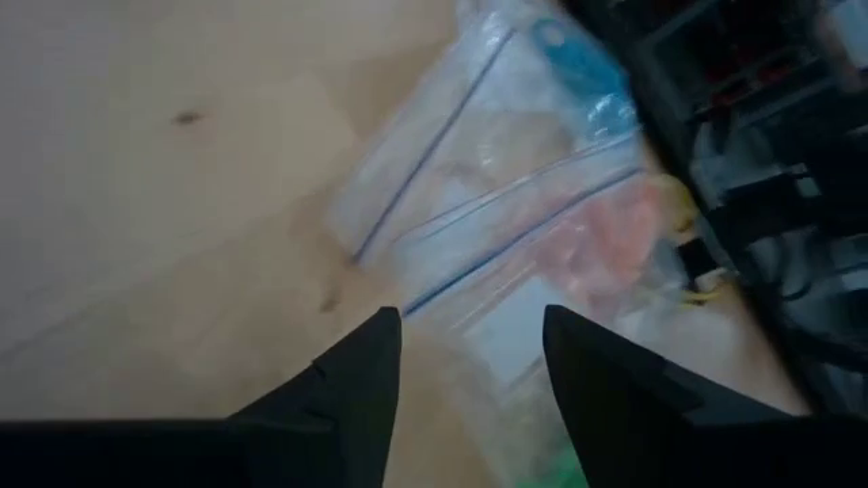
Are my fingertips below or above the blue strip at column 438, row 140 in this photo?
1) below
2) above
1
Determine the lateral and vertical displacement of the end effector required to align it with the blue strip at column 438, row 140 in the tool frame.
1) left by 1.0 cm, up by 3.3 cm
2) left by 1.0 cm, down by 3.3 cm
1
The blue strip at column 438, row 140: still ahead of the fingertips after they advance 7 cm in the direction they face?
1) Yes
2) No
1
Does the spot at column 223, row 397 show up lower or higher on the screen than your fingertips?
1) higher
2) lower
2
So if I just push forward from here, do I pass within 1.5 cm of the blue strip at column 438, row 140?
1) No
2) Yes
1
